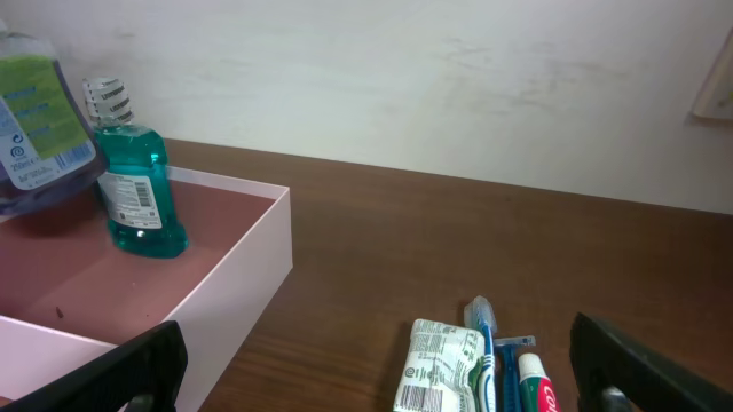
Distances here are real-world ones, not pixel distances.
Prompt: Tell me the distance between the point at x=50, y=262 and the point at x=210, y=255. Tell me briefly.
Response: Around 13.0 cm, point to point.

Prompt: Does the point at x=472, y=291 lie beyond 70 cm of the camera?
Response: no

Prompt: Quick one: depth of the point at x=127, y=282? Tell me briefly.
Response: Looks like 34.7 cm.

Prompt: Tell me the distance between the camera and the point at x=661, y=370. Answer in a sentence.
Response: The point at x=661, y=370 sits about 6.3 cm away.

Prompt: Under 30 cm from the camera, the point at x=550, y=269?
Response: no

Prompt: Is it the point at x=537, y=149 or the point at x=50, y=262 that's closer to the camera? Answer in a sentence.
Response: The point at x=50, y=262 is closer.

